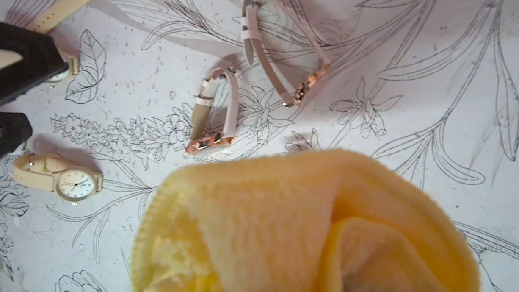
Question: If you scatter-plot the objects' pixel coordinates on matplotlib's default y-up axes without inverting them, which of the rose-gold watch at pixel x=251, y=34 or the round watch at pixel x=48, y=173 is plotted higher?
Answer: The round watch

Question: If a line-scan sensor read this frame column by column starting from the right edge, which would it capture first, the round watch at pixel x=48, y=173 or the rose-gold watch at pixel x=251, y=34?
Answer: The rose-gold watch

Question: To increase the gap between the rose-gold watch at pixel x=251, y=34 and the round watch at pixel x=48, y=173 by moving only the rose-gold watch at pixel x=251, y=34, do I sweep it left or right in the image?
Answer: Right

Question: Moving your eyes downward from the top of the picture, which do you hit first: the round watch at pixel x=48, y=173 or the rose-gold watch at pixel x=251, y=34?
Answer: The rose-gold watch

